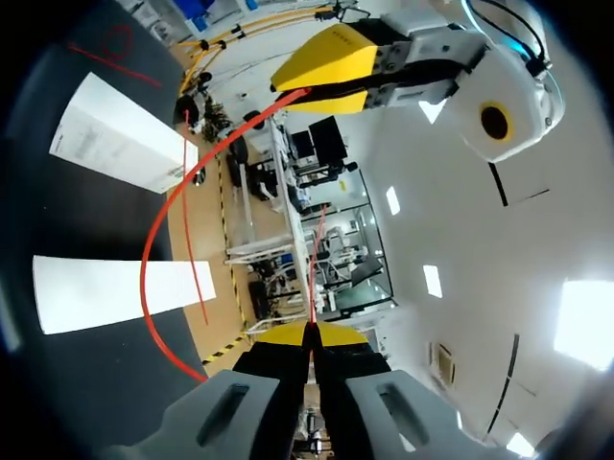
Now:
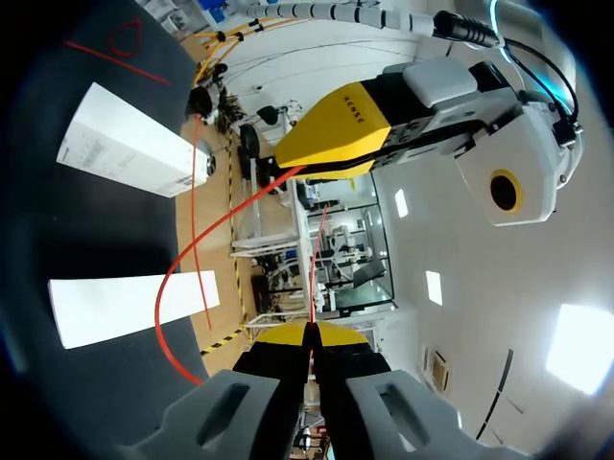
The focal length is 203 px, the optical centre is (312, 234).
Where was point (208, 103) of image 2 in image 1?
[195, 112]
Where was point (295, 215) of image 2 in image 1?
[289, 218]
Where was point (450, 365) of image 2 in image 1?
[456, 357]
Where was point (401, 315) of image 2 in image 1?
[402, 312]
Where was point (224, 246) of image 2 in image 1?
[219, 253]
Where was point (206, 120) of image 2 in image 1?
[194, 129]
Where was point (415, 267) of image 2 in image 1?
[412, 263]
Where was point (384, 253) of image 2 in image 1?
[379, 252]
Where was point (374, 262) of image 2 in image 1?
[370, 260]
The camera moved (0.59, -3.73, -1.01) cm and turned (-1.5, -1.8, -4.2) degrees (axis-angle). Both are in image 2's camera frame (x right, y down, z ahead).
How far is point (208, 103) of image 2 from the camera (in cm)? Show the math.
In image 1: (195, 112)
Lens distortion: too large to triangulate
Depth ~ 129.1 cm
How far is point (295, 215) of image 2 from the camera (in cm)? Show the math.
In image 1: (289, 218)
Lens distortion: small
Corrected for the turn = (289, 218) rotated by (1.5, 1.8, 4.2) degrees = (297, 211)
Parallax in y = 211 - 215 = -4 px, too small to triangulate
Depth ~ 178.5 cm
